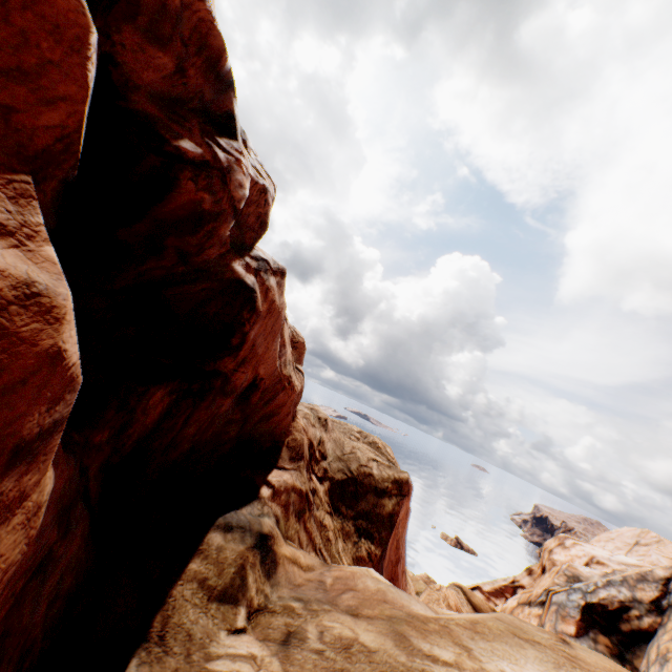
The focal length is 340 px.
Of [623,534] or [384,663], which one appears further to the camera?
[623,534]

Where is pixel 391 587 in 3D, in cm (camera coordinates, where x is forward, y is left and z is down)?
(753, -123, 563)

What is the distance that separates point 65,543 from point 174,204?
212 inches

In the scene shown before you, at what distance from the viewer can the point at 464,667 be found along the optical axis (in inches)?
200

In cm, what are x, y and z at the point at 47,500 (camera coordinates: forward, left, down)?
(371, 318, 182)

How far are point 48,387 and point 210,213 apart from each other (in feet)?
16.0

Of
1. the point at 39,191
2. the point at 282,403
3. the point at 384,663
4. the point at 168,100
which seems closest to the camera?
the point at 39,191

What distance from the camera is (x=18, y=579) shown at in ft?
11.4

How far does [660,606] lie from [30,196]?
31.6 metres

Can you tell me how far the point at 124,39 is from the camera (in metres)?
4.95

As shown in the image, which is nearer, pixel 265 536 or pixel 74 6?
pixel 74 6

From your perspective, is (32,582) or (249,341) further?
(249,341)

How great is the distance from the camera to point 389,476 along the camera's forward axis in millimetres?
15664

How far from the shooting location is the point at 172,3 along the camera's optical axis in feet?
16.8

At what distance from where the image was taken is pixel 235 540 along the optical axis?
24.0 feet

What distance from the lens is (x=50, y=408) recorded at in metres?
3.27

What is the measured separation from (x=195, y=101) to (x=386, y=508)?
15.0 m

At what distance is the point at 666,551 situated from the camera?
155 ft

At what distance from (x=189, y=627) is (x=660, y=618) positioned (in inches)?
1051

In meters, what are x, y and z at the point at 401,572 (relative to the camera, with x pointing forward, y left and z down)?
(16.14, -3.15, 11.37)

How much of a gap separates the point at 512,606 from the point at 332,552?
27912 mm

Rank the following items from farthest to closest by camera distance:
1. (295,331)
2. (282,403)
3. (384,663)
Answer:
(295,331)
(282,403)
(384,663)

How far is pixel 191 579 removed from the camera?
6.20 meters
